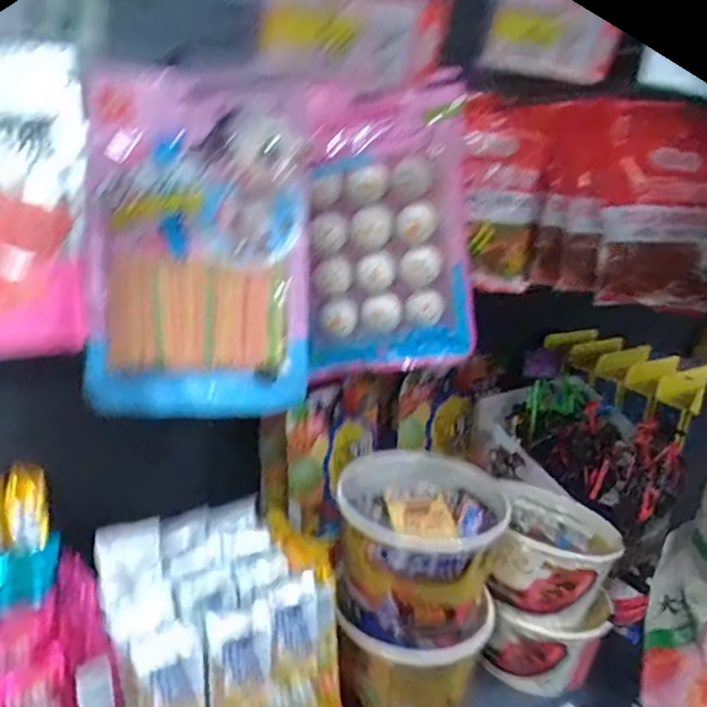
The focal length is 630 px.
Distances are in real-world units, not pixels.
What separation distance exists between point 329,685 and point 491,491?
0.225 metres

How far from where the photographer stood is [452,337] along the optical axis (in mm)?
616

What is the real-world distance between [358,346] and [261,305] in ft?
0.460

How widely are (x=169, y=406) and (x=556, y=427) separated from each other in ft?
1.663

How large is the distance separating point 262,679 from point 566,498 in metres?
0.395

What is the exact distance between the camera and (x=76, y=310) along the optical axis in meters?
0.429

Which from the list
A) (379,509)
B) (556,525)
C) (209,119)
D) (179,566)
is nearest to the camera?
(179,566)

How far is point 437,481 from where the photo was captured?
60.2 cm

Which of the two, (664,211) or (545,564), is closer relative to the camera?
(664,211)

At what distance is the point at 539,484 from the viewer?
725 mm

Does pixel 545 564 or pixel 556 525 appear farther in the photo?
pixel 556 525

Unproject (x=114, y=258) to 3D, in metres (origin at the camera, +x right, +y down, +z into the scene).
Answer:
(-0.190, -0.075, 0.504)

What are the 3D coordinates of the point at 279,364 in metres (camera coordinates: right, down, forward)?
(-0.061, 0.009, 0.527)

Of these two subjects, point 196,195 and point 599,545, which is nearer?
point 196,195

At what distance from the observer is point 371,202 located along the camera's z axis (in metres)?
0.590

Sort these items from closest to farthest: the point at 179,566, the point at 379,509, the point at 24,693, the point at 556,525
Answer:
the point at 24,693, the point at 179,566, the point at 379,509, the point at 556,525

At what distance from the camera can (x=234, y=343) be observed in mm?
521

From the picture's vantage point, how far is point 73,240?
0.431 meters

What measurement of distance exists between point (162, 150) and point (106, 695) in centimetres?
39.0

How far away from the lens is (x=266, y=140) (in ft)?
1.669

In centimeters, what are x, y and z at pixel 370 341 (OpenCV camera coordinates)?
(1.7, -1.2, 62.4)

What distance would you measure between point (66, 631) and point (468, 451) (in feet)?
1.835

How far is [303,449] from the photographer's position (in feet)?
2.131
